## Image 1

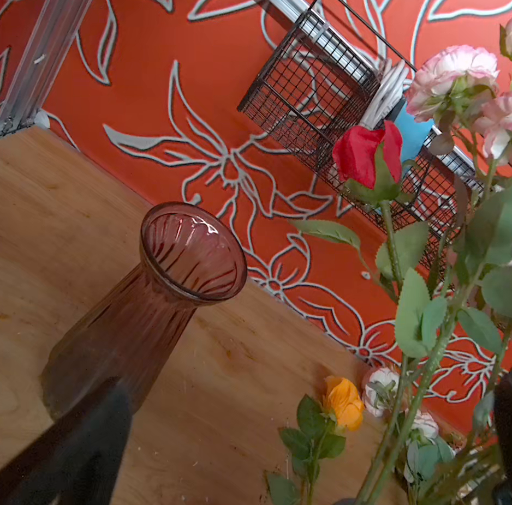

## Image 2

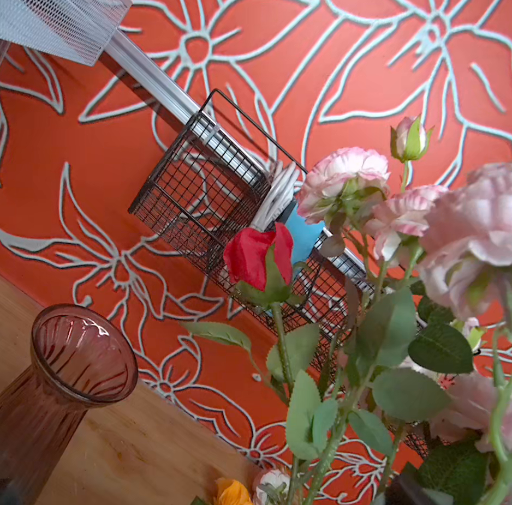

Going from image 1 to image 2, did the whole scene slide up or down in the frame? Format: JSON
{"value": "down"}

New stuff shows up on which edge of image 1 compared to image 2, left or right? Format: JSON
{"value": "left"}

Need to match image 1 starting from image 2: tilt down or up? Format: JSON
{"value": "down"}

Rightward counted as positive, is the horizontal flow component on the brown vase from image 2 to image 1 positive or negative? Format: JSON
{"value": "positive"}

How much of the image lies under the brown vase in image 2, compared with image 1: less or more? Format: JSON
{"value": "less"}

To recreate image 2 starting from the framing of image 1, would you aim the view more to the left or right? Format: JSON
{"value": "right"}

